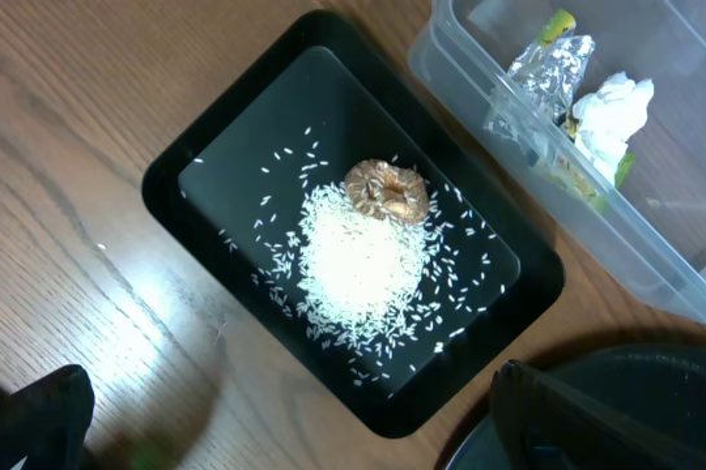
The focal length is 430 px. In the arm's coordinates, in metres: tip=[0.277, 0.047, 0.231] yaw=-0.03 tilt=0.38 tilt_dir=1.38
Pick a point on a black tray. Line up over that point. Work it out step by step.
Black tray: at (320, 93)
Going straight down, the gripper lands at: (271, 254)
Error right in the image ≈ 0.035 m
Error up in the image ≈ 0.123 m
Image right, in the arm's axes = (cos(yaw), sin(yaw)) = (cos(-0.03), sin(-0.03)) = (1.000, -0.030)
Image up, in the arm's axes = (-sin(yaw), cos(yaw)) = (0.030, 1.000)
Move = error right · image right + error up · image up = 0.035 · (1.000, -0.030) + 0.123 · (0.030, 1.000) = (0.039, 0.122) m
Target = tip + move = (0.277, 0.047) + (0.039, 0.122) = (0.316, 0.169) m
Length of the move = √(0.039² + 0.122²) = 0.128 m
Lined up to begin with (within 0.02 m)? 0.128 ≥ 0.02, so no
